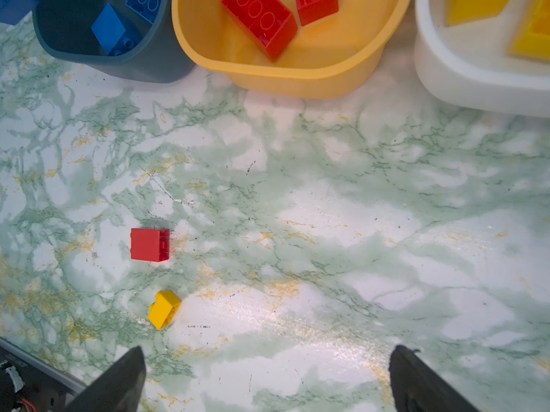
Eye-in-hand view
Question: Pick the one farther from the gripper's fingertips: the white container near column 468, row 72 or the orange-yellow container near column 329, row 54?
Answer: the orange-yellow container

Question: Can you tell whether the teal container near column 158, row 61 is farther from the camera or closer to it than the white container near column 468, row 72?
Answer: farther

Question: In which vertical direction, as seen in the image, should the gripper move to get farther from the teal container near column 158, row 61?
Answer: down

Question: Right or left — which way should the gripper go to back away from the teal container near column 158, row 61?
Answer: right

